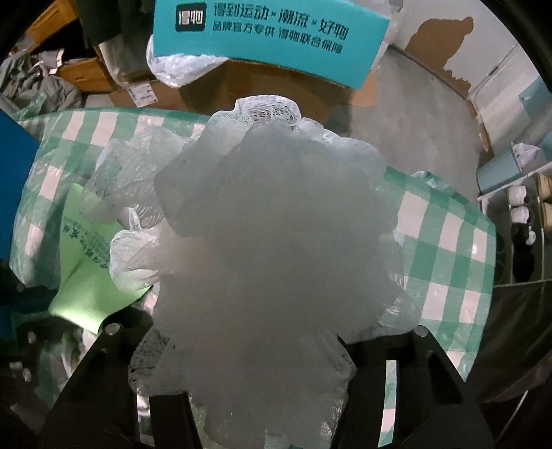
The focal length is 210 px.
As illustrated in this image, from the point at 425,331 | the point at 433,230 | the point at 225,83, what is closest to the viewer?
the point at 425,331

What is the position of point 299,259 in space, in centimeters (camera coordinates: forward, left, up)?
(6.9, -1.0, -1.2)

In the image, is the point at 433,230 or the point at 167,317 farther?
the point at 433,230

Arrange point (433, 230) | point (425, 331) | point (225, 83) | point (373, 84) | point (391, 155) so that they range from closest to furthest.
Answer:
1. point (425, 331)
2. point (433, 230)
3. point (225, 83)
4. point (373, 84)
5. point (391, 155)

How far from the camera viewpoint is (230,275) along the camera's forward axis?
2.63 inches

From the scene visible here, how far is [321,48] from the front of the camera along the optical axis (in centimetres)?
21.0

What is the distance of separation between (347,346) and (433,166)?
2.847 feet

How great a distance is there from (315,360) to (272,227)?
4.7cm

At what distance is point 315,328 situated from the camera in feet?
0.206

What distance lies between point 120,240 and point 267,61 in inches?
11.75

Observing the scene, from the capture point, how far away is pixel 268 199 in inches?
2.81

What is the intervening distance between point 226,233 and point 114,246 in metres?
0.059

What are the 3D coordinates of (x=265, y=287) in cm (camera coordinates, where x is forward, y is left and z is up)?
(6.5, 0.0, -2.0)

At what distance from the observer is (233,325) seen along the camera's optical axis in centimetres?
6.1

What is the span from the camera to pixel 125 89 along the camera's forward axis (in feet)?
1.324

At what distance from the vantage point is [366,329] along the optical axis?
0.215 ft

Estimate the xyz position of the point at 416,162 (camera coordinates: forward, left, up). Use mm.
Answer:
(608, -538, 221)

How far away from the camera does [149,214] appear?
8.0 cm

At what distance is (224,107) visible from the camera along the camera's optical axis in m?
0.390

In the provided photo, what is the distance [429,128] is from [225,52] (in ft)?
2.909

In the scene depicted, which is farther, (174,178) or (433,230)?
(433,230)

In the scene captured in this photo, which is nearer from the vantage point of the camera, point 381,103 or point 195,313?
point 195,313

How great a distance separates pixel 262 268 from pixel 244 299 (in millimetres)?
11
